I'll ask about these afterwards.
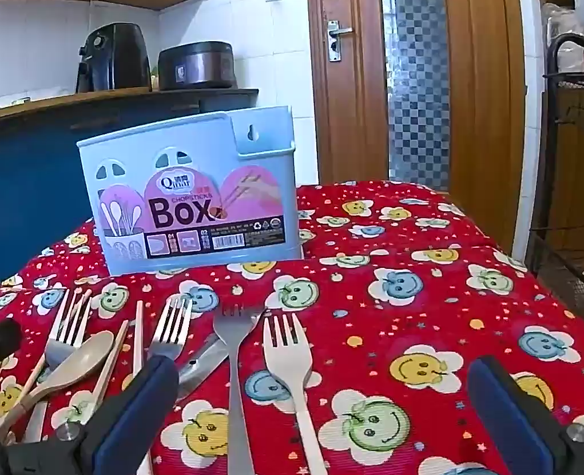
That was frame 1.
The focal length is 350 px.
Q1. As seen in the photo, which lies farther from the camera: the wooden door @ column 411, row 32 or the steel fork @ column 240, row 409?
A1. wooden door

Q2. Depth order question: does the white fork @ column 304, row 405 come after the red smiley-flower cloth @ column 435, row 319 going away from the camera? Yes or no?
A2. no

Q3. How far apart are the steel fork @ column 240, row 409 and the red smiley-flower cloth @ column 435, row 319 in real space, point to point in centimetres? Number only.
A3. 12.5

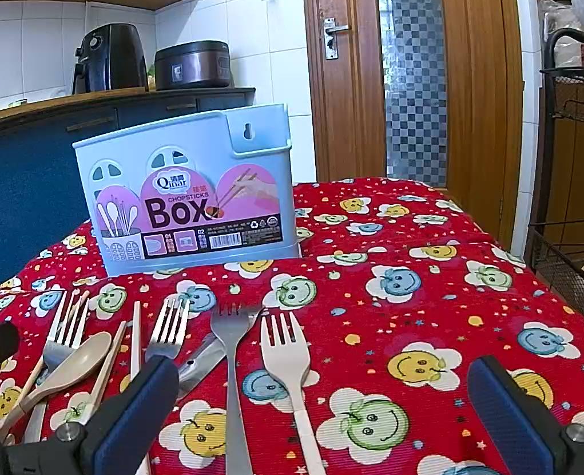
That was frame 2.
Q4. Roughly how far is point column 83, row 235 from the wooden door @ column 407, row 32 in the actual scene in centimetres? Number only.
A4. 129.7

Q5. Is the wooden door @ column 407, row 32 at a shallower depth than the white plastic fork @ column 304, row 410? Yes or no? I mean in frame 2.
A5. no

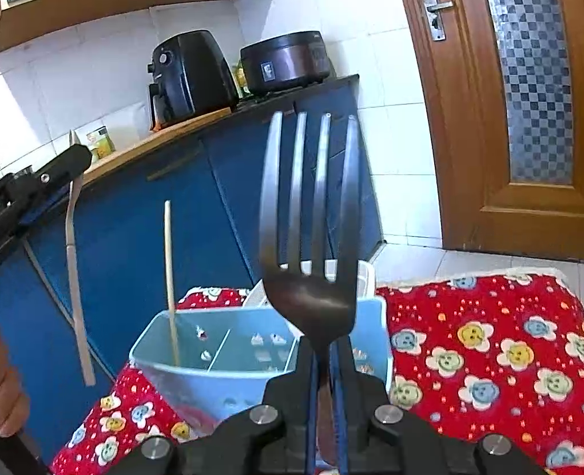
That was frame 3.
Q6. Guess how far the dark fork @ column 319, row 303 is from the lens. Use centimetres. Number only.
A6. 10.3

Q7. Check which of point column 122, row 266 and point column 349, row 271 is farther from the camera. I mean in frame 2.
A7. point column 122, row 266

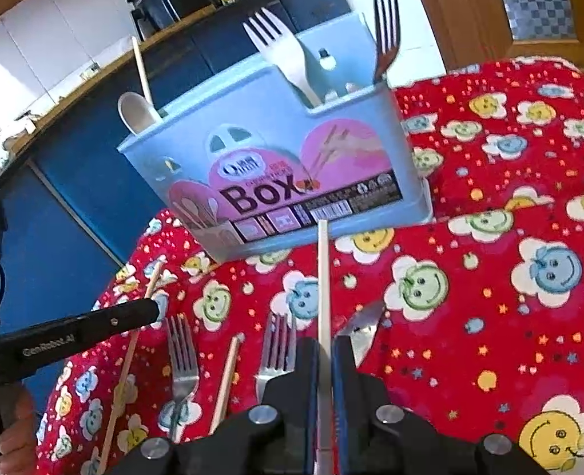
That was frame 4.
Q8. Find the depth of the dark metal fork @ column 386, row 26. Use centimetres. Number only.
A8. 14.1

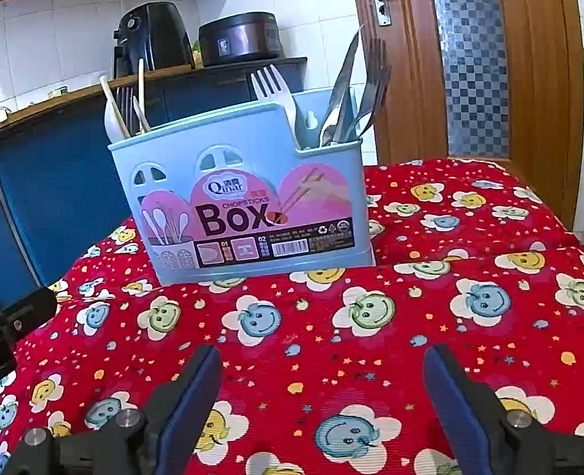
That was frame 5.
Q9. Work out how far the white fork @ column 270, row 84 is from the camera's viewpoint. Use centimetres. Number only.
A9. 26.4

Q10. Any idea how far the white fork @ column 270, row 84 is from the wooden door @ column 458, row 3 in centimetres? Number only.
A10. 118.9

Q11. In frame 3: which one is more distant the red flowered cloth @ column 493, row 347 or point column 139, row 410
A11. point column 139, row 410

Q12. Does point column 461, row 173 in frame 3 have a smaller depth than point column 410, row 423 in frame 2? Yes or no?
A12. no

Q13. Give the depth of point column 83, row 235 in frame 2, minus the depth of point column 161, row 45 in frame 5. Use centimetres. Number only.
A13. -48.2

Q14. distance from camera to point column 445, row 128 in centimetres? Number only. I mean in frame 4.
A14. 29.4

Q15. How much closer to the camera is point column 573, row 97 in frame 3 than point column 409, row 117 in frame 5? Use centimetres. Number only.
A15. 45.2

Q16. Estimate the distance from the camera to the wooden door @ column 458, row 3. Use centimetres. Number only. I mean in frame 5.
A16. 97.0

